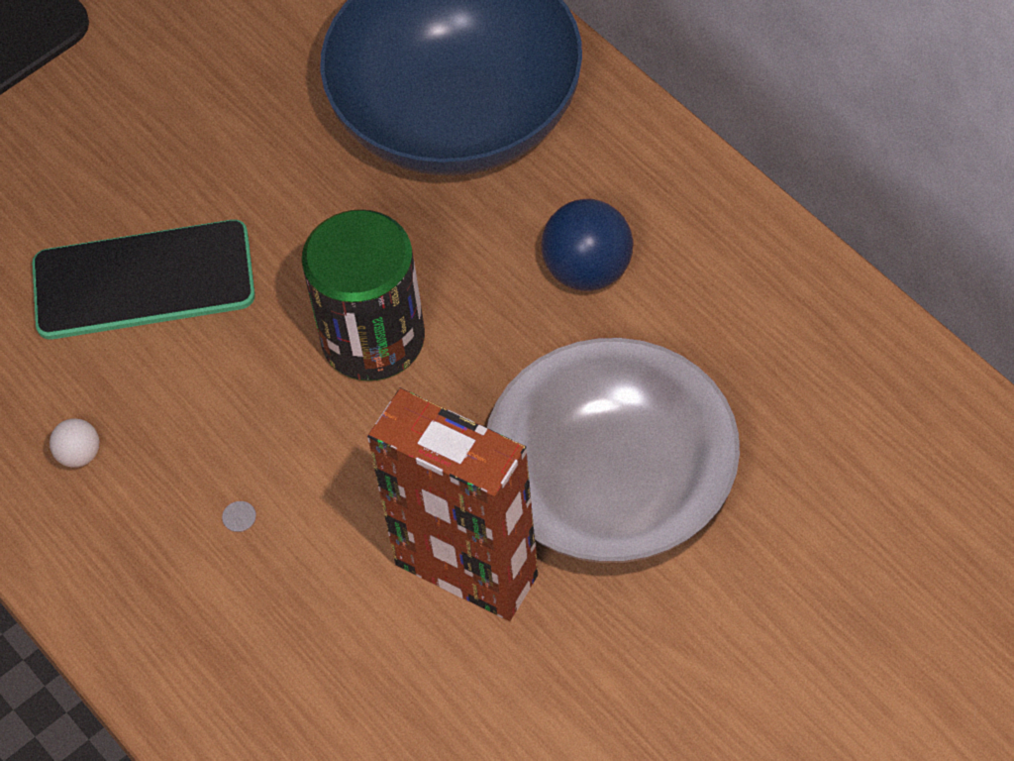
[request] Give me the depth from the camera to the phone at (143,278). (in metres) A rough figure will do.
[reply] 1.6 metres
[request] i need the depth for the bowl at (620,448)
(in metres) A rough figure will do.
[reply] 1.5 metres
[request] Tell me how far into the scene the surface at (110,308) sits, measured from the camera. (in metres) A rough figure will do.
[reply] 1.6 metres
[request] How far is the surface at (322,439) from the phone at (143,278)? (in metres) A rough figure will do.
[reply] 0.2 metres
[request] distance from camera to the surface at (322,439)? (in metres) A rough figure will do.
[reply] 1.5 metres
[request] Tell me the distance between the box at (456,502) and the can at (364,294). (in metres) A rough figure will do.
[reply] 0.2 metres
